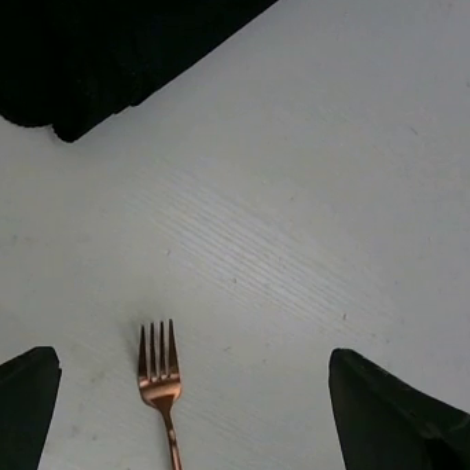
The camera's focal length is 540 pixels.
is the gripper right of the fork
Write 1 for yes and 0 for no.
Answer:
1
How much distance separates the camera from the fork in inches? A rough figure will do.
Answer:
13
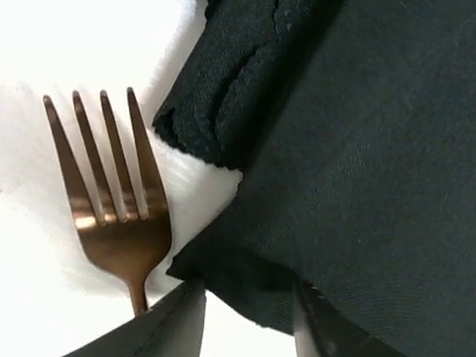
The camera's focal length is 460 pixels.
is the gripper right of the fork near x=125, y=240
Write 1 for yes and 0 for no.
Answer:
1
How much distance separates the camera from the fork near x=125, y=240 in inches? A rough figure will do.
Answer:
5
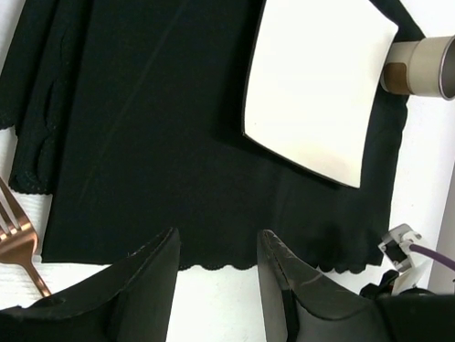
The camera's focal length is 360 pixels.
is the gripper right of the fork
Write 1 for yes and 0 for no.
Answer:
1
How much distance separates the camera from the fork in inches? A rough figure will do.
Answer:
8
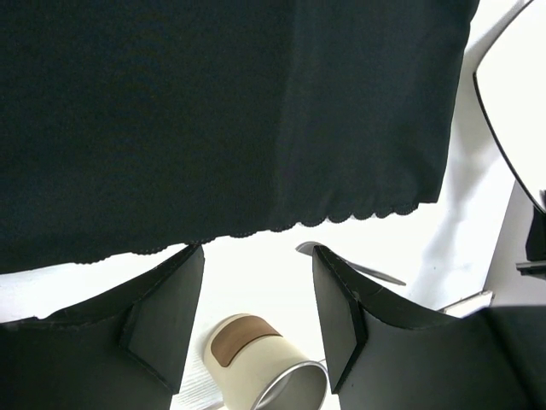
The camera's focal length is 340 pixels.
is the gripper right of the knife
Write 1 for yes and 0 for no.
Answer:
0
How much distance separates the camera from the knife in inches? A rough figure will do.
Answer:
13
